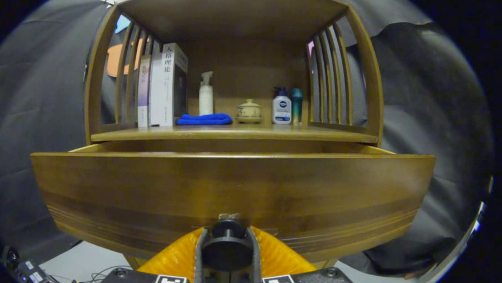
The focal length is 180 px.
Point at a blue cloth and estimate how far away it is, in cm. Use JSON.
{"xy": [216, 118], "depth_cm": 48.3}
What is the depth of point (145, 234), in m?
0.150
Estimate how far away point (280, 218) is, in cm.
14.5
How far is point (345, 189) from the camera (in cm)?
13.8
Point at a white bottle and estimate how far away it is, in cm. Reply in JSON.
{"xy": [206, 90], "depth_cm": 56.5}
